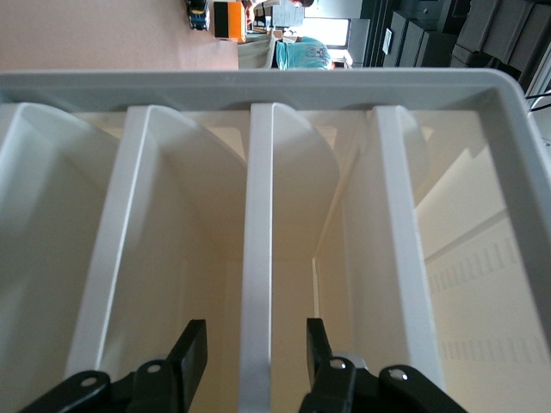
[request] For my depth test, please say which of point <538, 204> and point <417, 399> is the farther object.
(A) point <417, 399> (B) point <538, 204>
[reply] B
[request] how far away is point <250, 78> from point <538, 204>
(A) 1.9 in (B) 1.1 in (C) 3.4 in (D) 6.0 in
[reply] D
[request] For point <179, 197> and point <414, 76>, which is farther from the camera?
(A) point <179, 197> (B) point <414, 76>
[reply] A
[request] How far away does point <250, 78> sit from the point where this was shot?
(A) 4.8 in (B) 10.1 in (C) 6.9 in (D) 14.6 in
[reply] C
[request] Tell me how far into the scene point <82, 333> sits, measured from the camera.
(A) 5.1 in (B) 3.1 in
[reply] A
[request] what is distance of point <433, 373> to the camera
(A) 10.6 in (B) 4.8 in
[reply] B
